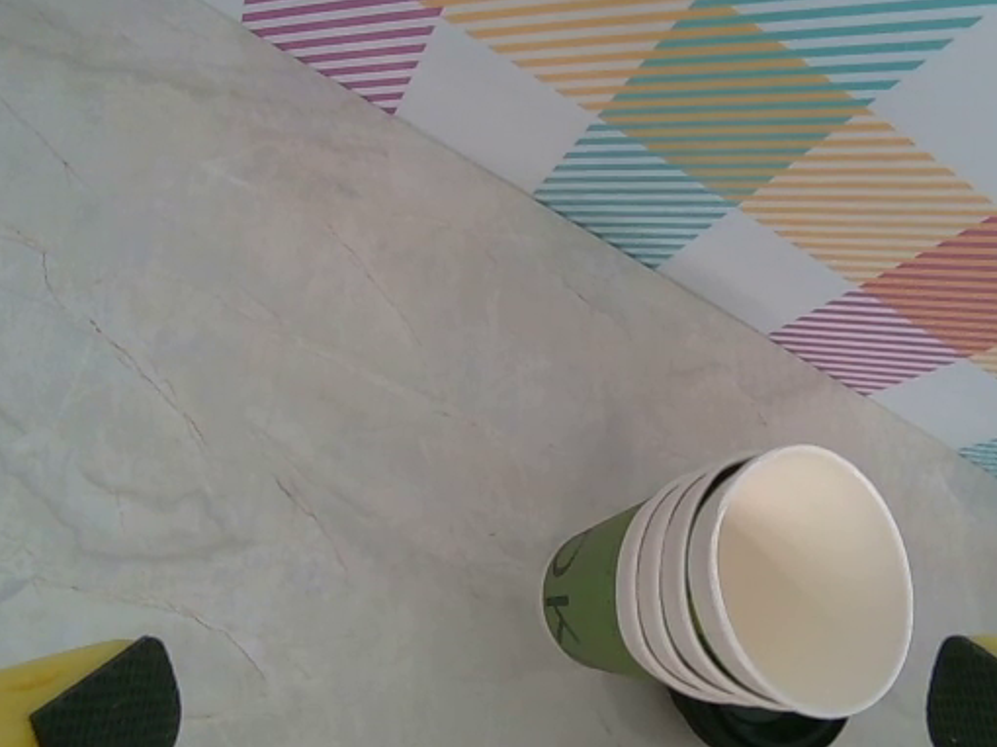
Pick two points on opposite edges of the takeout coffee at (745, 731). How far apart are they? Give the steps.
Actual size: about 6.7 cm
Edge pixels: (687, 721), (828, 746)
Size in pixels = sqrt((828 - 687)^2 + (746 - 721)^2) = 143 px
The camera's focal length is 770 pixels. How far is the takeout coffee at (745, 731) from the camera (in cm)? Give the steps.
Depth = focal length * actual size / size in pixels = 770 * 6.7 / 143 = 36.1 cm
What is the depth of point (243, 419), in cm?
33.8
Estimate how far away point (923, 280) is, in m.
0.409
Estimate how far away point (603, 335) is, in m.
0.437
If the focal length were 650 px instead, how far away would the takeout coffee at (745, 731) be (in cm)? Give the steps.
Depth = focal length * actual size / size in pixels = 650 * 6.7 / 143 = 30.5 cm
